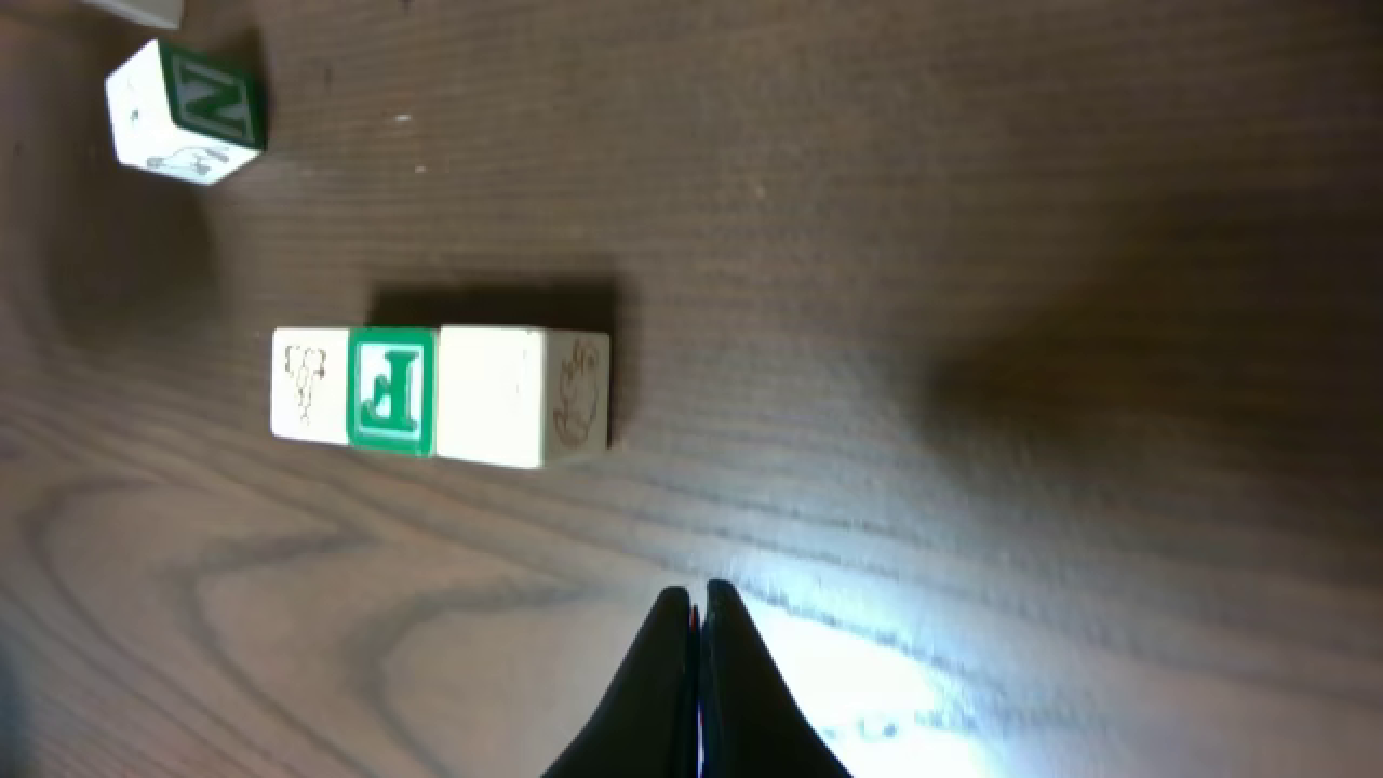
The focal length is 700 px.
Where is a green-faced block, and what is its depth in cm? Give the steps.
Location: (392, 400)
Edge pixels: (392, 329), (392, 450)
Size in pixels = 450 - 329 = 121 px
Real size ≈ 2.9 cm
Depth = focal length * real size / size in pixels = 700 * 2.9 / 121 = 16.8 cm
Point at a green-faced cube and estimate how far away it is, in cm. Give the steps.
Location: (184, 104)
Edge pixels: (169, 176), (200, 55)
Size in pixels = sqrt((200 - 169)^2 + (176 - 55)^2) = 125 px
Real size ≈ 4.0 cm
Depth = focal length * real size / size in pixels = 700 * 4.0 / 125 = 22.4 cm
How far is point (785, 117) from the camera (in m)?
0.156
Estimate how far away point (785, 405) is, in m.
0.158
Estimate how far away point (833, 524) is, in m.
0.154
